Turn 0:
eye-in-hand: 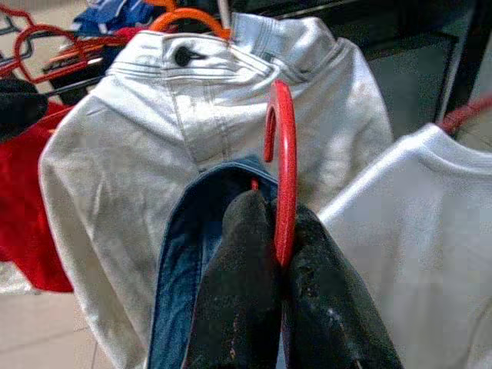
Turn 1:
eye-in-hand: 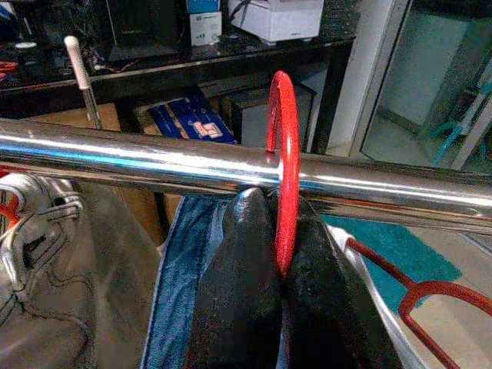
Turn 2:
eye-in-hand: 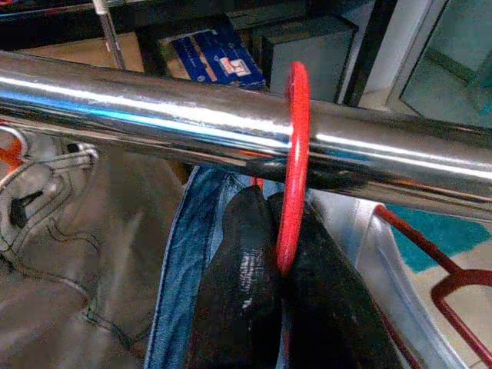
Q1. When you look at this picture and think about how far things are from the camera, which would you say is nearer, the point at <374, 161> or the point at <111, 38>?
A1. I'd say the point at <374, 161>.

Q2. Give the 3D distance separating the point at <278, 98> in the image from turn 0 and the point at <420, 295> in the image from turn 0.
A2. It's about 303 mm.

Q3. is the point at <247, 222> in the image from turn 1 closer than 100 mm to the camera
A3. Yes

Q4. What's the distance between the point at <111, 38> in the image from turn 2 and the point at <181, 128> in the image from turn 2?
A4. The distance is about 637 mm.

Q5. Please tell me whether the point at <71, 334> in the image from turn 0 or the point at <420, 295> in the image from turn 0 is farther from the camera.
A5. The point at <71, 334> in the image from turn 0 lies farther out.

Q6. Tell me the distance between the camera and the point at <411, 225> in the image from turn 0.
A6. Somewhere near 248 mm.

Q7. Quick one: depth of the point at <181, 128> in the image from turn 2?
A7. Its depth is about 100 mm.

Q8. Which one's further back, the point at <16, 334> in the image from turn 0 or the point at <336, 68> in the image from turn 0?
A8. The point at <16, 334> in the image from turn 0 sits farther back.

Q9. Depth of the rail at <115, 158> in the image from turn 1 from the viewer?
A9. Looks like 112 mm.

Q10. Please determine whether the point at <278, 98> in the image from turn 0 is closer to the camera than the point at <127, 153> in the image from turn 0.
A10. Yes

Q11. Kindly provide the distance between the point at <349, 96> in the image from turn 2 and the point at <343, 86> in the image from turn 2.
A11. Best guess: 60 mm.

